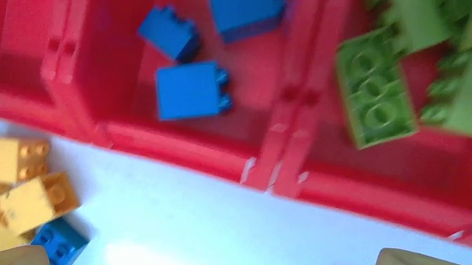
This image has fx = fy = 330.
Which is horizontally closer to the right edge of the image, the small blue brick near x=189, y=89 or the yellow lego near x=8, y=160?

the small blue brick

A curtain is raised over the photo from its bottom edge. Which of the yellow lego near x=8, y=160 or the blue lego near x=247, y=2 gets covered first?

the yellow lego

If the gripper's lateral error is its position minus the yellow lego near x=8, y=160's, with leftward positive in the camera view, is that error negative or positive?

negative

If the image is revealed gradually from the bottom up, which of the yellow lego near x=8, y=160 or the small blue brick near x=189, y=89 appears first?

the yellow lego

